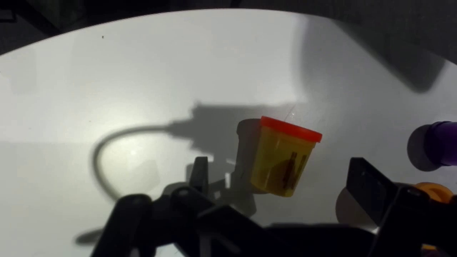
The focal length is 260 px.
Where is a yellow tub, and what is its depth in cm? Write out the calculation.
Position in the image: (287, 141)
Opposite edges: (271, 193), (292, 124)
Apparent size = √((292 − 271)² + (193 − 124)²) = 72 px
True size ≈ 5.6 cm
Distance = focal length × true size / apparent size = 260 × 5.6 / 72 = 20.2 cm
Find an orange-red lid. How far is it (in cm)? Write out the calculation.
Position in the image: (283, 127)
Opposite edges: (260, 120), (321, 139)
Apparent size = √((321 − 260)² + (139 − 120)²) = 64 px
True size ≈ 5.0 cm
Distance = focal length × true size / apparent size = 260 × 5.0 / 64 = 20.3 cm
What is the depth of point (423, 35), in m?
1.060
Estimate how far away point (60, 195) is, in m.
0.214
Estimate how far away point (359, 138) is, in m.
0.258
